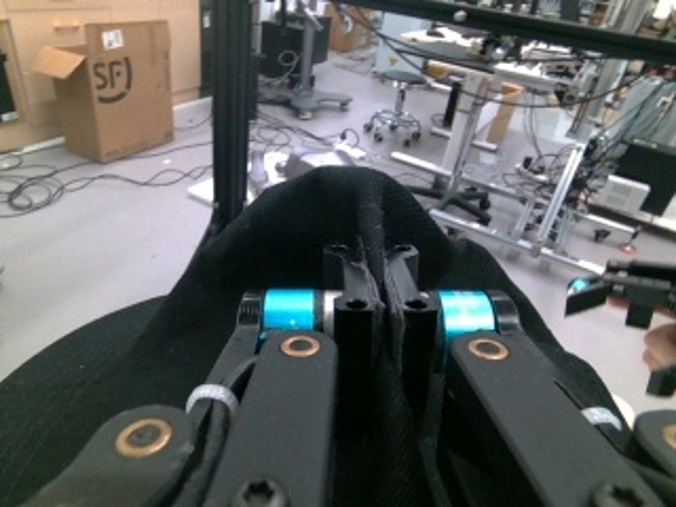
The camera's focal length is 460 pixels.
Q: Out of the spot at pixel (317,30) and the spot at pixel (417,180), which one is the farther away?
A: The spot at pixel (317,30).
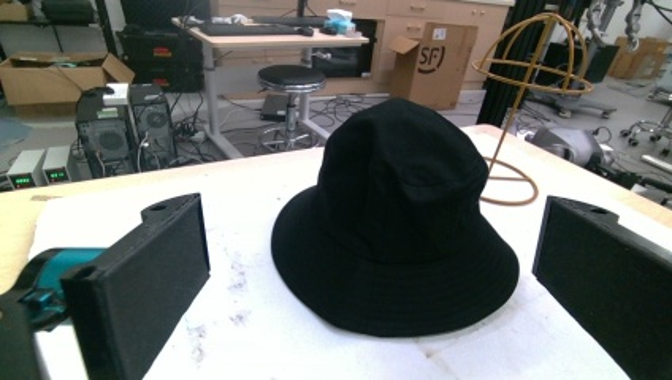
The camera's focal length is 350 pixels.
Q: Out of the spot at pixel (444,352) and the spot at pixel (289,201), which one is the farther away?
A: The spot at pixel (289,201).
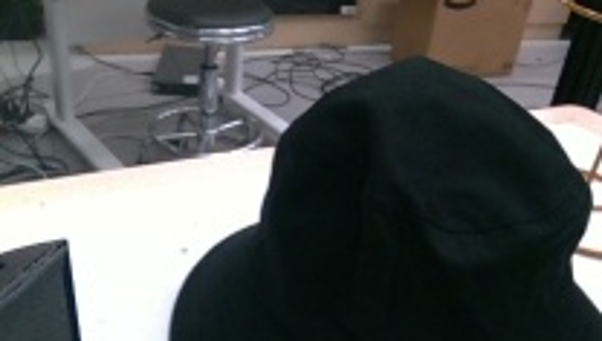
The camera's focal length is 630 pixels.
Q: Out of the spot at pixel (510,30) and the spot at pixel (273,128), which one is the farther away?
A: The spot at pixel (510,30).
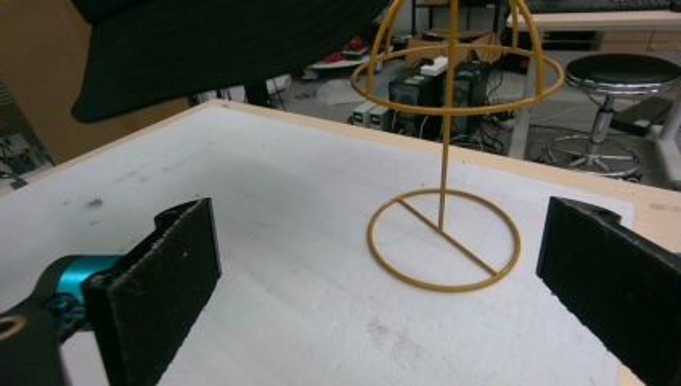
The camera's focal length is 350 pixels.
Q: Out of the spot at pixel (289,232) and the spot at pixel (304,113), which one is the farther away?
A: The spot at pixel (304,113).
